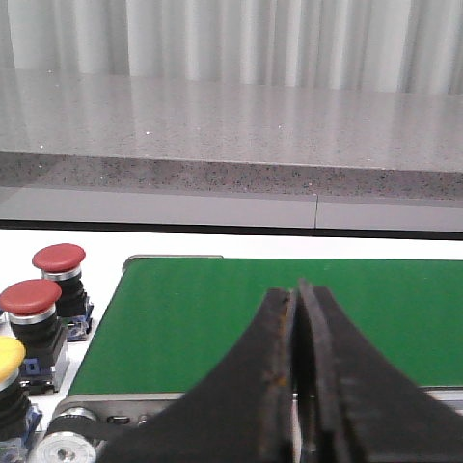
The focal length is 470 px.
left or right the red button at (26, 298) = Left
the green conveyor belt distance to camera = 13.3in
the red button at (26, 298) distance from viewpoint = 12.7in
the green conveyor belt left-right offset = 4.7in right
